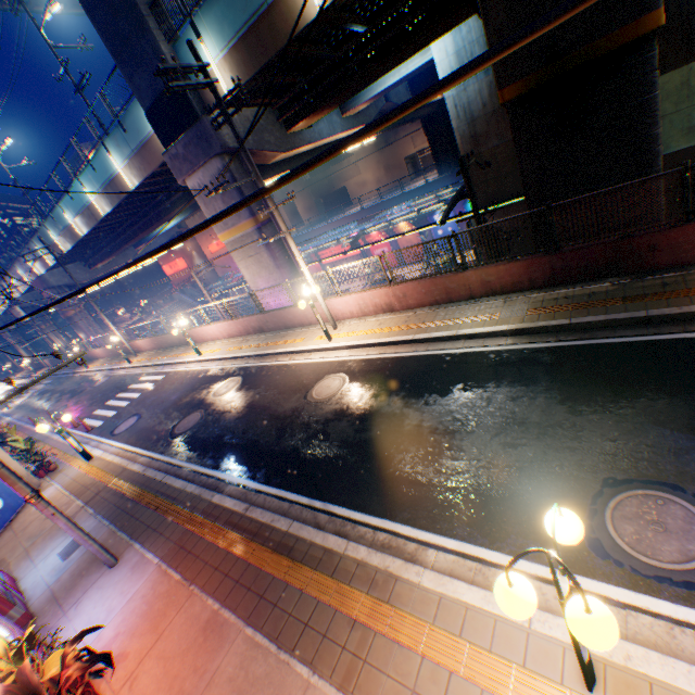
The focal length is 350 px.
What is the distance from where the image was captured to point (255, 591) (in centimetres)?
575

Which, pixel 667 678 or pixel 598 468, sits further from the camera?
pixel 598 468

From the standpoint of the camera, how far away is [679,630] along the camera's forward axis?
3553mm

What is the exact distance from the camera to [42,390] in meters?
35.2

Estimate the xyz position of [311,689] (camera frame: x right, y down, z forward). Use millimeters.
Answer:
(-450, 4223, 4297)

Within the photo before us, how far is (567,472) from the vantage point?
5410 millimetres

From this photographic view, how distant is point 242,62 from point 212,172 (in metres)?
4.40

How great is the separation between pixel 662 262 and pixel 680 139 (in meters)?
11.3

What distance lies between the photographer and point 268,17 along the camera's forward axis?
11.4 metres

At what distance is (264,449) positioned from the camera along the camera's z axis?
375 inches

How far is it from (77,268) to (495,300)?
42456 mm

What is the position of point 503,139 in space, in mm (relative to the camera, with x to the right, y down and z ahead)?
(7841, -10463, 17484)

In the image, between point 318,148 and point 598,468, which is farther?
point 318,148

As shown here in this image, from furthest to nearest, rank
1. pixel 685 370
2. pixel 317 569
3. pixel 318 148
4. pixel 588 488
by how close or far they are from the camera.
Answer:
pixel 318 148 > pixel 685 370 > pixel 317 569 > pixel 588 488

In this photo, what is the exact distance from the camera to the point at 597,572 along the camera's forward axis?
4.23 metres

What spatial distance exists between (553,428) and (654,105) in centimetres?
799

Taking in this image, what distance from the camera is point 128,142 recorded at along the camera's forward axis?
1809 cm

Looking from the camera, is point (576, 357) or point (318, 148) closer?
point (576, 357)

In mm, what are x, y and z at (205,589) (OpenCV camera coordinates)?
(-2531, 4316, 6207)

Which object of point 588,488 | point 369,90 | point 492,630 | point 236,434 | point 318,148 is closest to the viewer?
point 492,630

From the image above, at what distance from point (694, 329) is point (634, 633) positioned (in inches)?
228

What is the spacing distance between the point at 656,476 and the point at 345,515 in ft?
15.9

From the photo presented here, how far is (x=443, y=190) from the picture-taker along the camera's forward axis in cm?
2786
